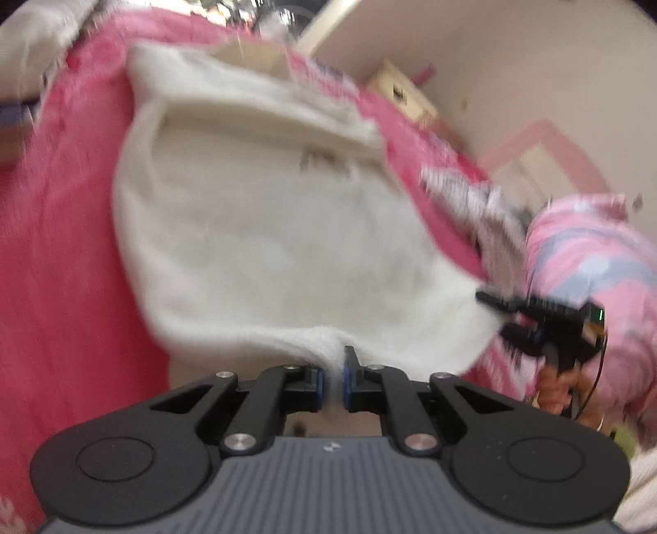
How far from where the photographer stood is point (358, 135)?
454mm

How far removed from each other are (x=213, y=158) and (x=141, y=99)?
0.11m

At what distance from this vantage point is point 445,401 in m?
0.08

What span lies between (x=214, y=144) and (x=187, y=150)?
3.3 cm

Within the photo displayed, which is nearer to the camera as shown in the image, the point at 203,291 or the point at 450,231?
the point at 203,291

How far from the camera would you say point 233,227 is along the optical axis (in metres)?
0.24

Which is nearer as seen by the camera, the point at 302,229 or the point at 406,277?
the point at 302,229

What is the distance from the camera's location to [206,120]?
0.27m

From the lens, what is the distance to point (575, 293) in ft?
1.90

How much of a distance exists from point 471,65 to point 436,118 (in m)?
0.72

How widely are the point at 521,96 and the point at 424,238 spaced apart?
157.5cm

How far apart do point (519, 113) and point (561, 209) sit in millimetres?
795

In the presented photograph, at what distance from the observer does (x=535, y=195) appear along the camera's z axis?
1.18 metres

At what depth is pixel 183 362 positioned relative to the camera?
0.17m

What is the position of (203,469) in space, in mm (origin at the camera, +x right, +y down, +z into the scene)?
(-25, 37, 49)

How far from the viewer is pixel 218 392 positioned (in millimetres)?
81

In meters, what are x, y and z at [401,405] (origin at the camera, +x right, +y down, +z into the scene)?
(0.019, 0.033, 0.076)

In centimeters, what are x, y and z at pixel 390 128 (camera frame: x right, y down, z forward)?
(16.3, -41.7, 74.9)

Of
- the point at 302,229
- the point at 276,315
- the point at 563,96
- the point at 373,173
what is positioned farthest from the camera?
the point at 563,96

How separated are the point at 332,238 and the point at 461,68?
195.2 cm

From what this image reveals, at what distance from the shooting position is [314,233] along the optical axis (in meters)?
0.30

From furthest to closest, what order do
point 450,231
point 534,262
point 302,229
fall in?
point 534,262 > point 450,231 > point 302,229
